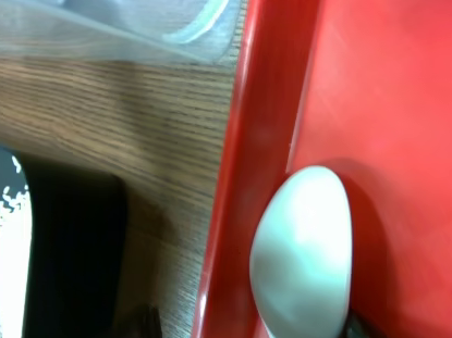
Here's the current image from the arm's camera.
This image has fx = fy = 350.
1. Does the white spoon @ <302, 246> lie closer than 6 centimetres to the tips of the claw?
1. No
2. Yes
2.
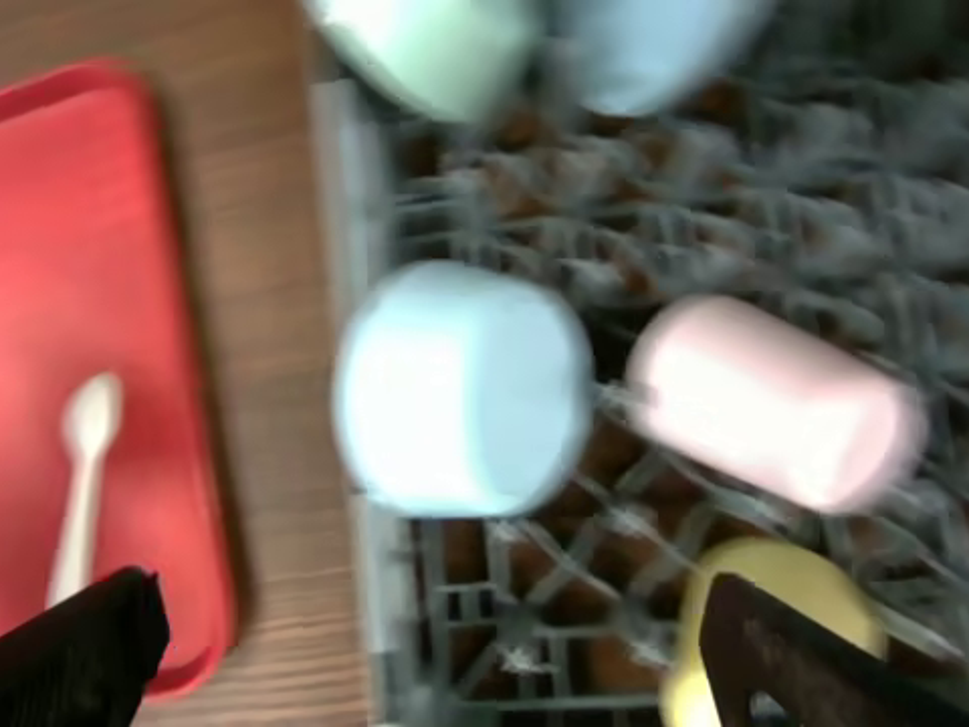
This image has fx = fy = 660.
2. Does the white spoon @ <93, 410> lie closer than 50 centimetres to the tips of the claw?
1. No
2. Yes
2.
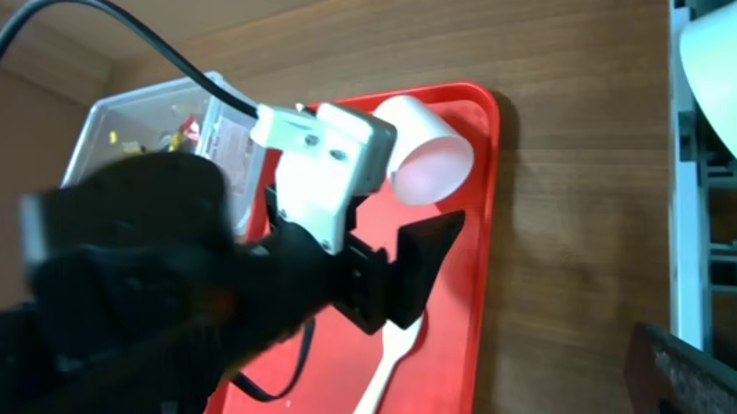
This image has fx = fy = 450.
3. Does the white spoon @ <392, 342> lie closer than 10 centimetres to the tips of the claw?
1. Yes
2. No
2.
